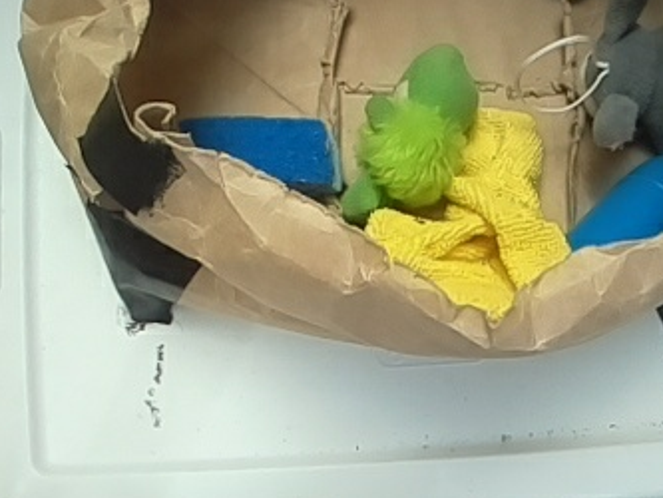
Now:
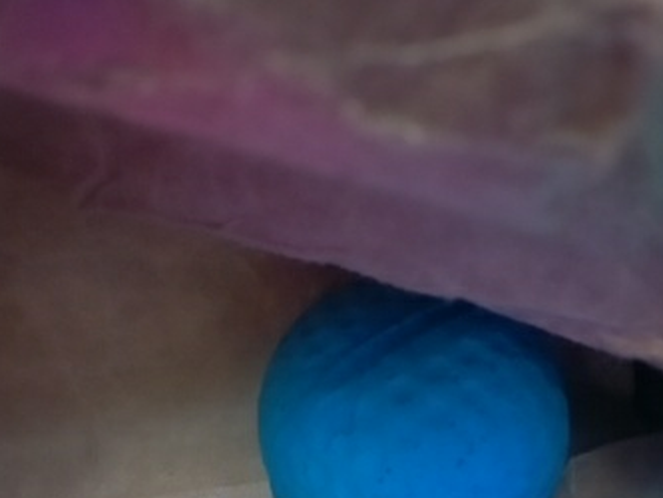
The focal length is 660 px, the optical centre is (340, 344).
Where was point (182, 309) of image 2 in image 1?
out of view
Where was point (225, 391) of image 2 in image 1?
out of view
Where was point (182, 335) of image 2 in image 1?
out of view
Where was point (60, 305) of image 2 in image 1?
out of view
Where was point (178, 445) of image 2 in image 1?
out of view
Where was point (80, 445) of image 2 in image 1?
out of view
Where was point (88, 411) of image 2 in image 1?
out of view
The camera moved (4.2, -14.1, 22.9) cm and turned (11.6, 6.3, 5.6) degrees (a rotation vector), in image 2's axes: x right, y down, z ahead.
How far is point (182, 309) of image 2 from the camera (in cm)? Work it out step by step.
Same point in image 1: out of view, so can't triangulate
Estimated depth ≈ 10.0 cm
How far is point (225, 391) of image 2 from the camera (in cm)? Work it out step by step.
Same point in image 1: out of view, so can't triangulate
Estimated depth ≈ 10.6 cm
